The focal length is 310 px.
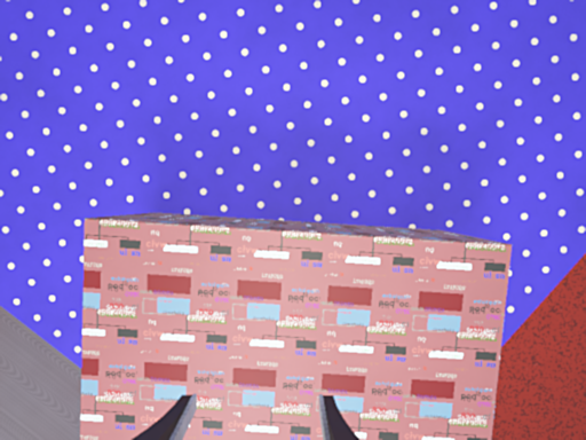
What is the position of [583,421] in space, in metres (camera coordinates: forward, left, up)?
(1.184, -1.119, -0.775)

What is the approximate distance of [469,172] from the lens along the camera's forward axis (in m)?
0.261

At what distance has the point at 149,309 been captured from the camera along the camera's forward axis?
179 mm

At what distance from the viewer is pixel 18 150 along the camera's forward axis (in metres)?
0.263

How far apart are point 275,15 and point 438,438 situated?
1.060ft

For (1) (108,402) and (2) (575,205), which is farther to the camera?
(2) (575,205)

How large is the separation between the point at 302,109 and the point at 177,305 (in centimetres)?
18.0

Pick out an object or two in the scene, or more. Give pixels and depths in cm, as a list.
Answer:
- box [288, 328]: 17.8 cm

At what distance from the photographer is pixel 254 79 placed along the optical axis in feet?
0.845

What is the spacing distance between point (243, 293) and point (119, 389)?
93 mm

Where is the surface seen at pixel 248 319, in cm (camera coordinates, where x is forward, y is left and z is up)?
(17.8, 2.6, -5.8)

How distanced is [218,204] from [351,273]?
139mm

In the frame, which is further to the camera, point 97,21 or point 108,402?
point 97,21

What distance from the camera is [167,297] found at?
0.584ft

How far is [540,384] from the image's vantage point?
117.6cm

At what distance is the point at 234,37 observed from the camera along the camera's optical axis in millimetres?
255

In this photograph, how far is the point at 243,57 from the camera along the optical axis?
0.841 ft

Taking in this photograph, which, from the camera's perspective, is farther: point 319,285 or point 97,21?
point 97,21
